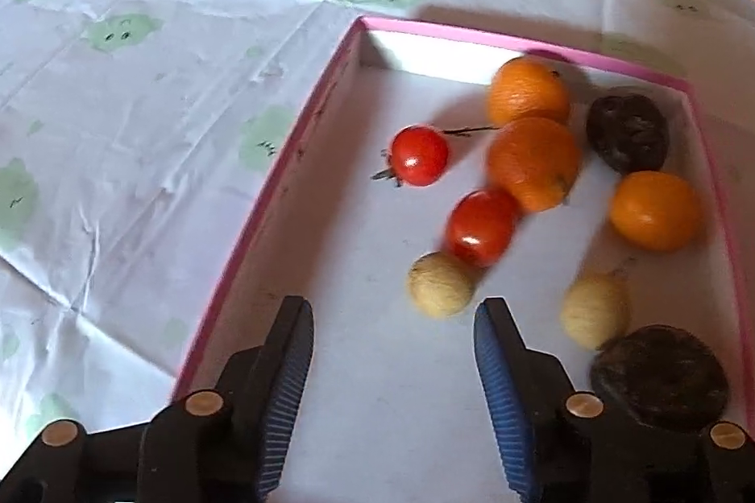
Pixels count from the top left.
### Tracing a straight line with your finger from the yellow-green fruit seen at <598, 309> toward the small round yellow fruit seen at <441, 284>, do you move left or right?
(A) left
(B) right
A

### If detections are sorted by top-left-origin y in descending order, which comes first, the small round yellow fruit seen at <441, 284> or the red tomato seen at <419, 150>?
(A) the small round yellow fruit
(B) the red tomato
A

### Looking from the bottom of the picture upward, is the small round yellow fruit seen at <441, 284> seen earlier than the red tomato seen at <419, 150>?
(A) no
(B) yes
B

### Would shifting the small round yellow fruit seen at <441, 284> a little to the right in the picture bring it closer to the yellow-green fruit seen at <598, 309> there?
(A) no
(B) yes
B

